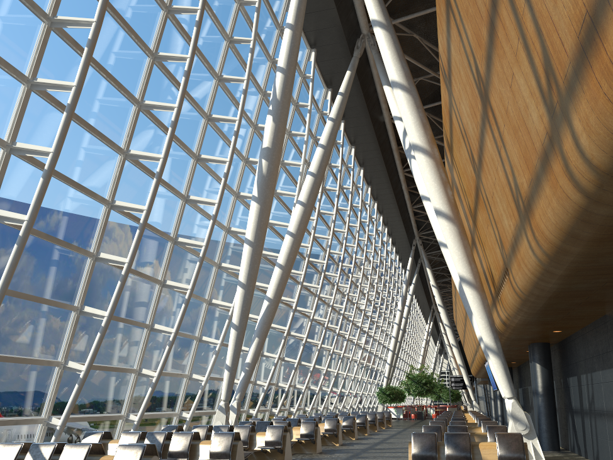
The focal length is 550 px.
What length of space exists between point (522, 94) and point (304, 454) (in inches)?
460

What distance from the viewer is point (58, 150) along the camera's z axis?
8.72 meters

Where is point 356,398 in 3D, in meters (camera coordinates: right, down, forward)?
(3.90, 13.06, 42.13)

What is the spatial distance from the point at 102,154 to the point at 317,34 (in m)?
11.5

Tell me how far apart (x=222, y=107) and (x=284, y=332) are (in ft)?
35.6

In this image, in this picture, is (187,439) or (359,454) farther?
(359,454)

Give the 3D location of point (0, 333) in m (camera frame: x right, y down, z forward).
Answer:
(-5.20, 1.76, 9.28)

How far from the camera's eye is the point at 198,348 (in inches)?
636

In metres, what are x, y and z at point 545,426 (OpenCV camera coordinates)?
(6.75, 5.53, 15.19)

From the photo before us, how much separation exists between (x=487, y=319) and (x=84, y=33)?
10.4 meters

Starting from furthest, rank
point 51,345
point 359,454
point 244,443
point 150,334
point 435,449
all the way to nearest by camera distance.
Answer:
point 359,454 → point 150,334 → point 244,443 → point 51,345 → point 435,449

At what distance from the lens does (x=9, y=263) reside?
27.2ft

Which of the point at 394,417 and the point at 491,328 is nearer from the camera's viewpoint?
the point at 491,328

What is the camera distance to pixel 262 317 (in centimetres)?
1644

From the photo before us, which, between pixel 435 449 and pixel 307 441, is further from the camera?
pixel 307 441

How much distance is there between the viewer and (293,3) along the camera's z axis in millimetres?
14950

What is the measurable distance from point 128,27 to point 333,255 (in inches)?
750

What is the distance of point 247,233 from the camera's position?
14.8 m

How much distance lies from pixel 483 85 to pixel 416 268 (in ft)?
146

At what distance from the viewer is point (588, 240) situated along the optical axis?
6017 millimetres

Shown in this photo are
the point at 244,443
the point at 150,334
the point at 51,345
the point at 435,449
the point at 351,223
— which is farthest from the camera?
the point at 351,223

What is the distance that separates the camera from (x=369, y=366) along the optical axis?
43.5m

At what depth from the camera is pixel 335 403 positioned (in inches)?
1288
